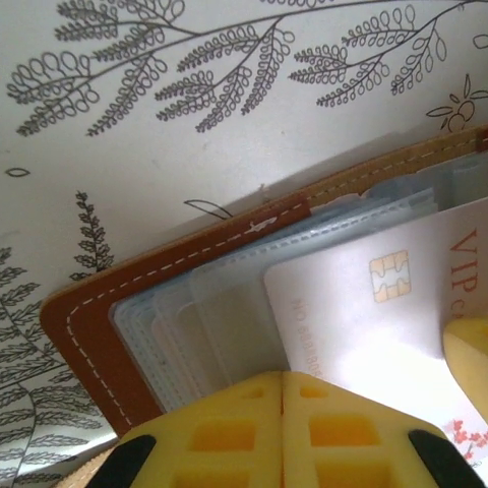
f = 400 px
**Question:** does the gripper need to shift left to line up with the pale credit card at (364, 305)
Return a boolean.
**Answer:** false

**Question:** Up or down in the image to point at the pale credit card at (364, 305)?
**Answer:** up

